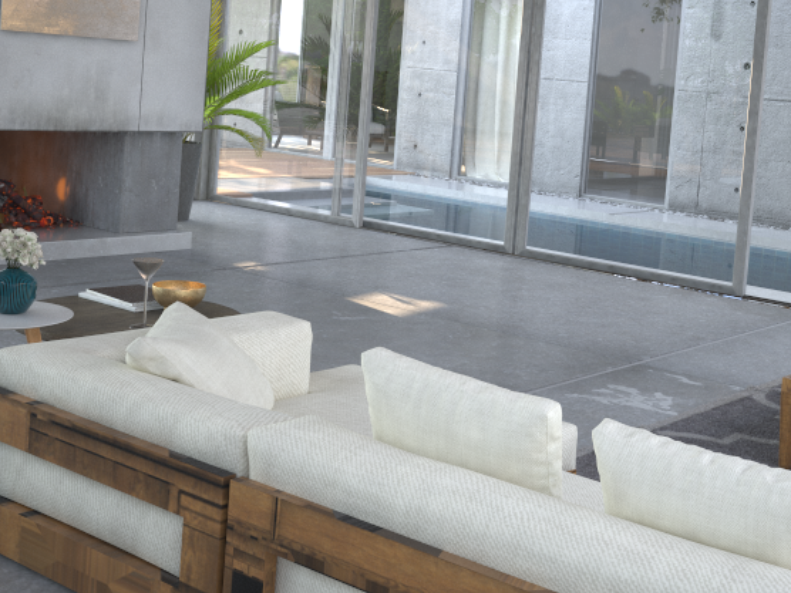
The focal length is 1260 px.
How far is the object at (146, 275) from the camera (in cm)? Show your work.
Opposite edges: (147, 257), (147, 326)
Real size ≈ 21.4 cm
Size in pixels = 326 - 257 = 69 px
Depth = focal length · real size / size in pixels = 1260 · 21.4 / 69 = 390.8 cm
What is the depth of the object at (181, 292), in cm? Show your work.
Opposite edges: (151, 293), (205, 293)
Real size ≈ 17.8 cm
Size in pixels = 205 - 151 = 54 px
Depth = focal length · real size / size in pixels = 1260 · 17.8 / 54 = 415.3 cm
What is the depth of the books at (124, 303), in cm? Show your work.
Opposite edges: (78, 292), (159, 307)
Real size ≈ 28.2 cm
Size in pixels = √((159 - 78)² + (307 - 292)²) = 82 px
Depth = focal length · real size / size in pixels = 1260 · 28.2 / 82 = 433.3 cm
